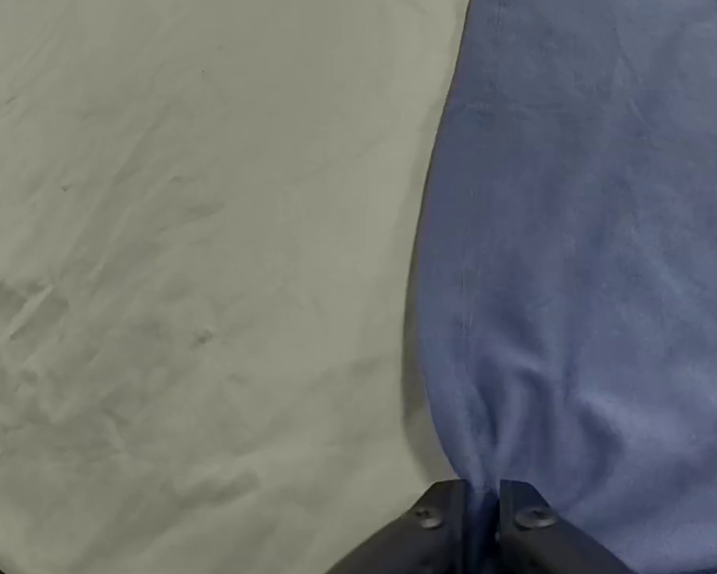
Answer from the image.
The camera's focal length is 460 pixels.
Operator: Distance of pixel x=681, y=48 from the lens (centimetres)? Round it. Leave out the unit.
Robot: 22
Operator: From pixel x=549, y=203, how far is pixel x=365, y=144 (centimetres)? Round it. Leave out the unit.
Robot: 8
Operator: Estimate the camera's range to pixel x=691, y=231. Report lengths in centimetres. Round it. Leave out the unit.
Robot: 17
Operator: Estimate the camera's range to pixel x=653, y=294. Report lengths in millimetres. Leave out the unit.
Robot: 157
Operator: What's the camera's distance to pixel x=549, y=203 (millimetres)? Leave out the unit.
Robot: 177
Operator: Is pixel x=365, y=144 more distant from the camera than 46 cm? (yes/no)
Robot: no
